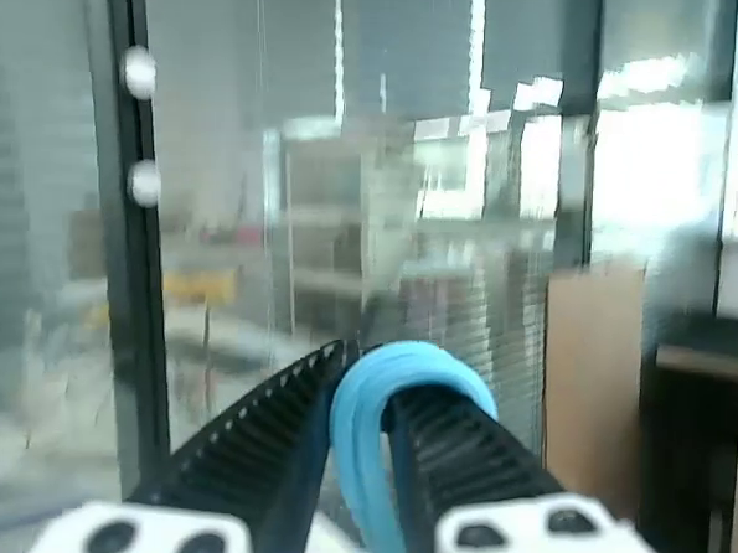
Does the spot at pixel column 45, row 377 sit beyond the 18 in mark from the camera?
Answer:
yes
Who is nearer to the camera, the spot at pixel column 371, row 243 or the spot at pixel column 463, row 500? Answer in a sentence.
Answer:
Measured from the camera, the closer of the spot at pixel column 371, row 243 and the spot at pixel column 463, row 500 is the spot at pixel column 463, row 500.
For my depth test, please say which of the spot at pixel column 636, row 244 and the spot at pixel column 438, row 339 is the farther object. Answer in a sentence.
Answer:
When the spot at pixel column 636, row 244 and the spot at pixel column 438, row 339 are compared by camera distance, the farther is the spot at pixel column 636, row 244.
